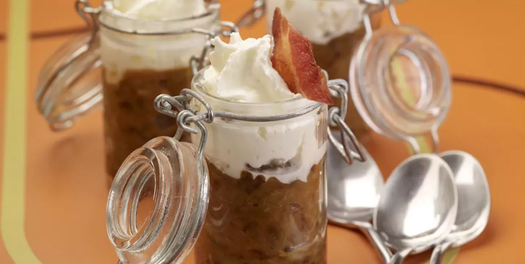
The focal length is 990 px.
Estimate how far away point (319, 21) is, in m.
0.430
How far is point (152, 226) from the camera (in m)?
0.337
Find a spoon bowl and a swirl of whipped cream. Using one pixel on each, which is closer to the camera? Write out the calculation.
Spoon bowl: at (469, 196), depth ≈ 41.0 cm
Swirl of whipped cream: at (248, 97), depth ≈ 34.4 cm
Depths: 34.4 < 41.0
Closer to the camera: swirl of whipped cream
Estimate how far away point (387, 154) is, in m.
0.468
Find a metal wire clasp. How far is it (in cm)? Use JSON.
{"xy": [210, 115], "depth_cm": 33.5}
